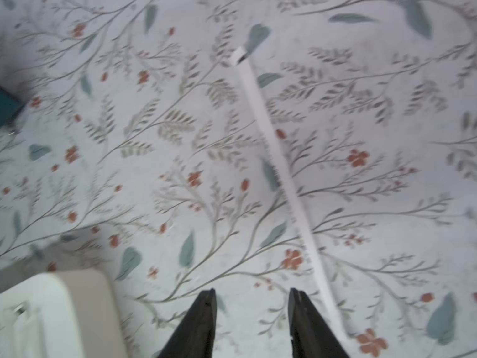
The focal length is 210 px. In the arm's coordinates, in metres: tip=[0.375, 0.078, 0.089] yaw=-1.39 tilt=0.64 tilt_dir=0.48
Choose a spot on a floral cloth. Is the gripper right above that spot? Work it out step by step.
Floral cloth: pixel (131, 184)
Spot straight below the gripper: (272, 265)
Gap right in the image ≈ -0.137 m
Gap up in the image ≈ 0.065 m
Image right, in the arm's axes = (cos(yaw), sin(yaw)) = (cos(-1.39), sin(-1.39)) = (0.180, -0.984)
Image up, in the arm's axes = (-sin(yaw), cos(yaw)) = (0.984, 0.180)
Move = gap right × image right + gap up × image up = -0.137 × (0.180, -0.984) + 0.065 × (0.984, 0.180) = (0.039, 0.147) m
Goal = tip + move = (0.375, 0.078) + (0.039, 0.147) = (0.414, 0.225) m
Length of the move = √(0.039² + 0.147²) = 0.152 m
Lined up (within 0.02 m)? 0.152 ≥ 0.02, so no
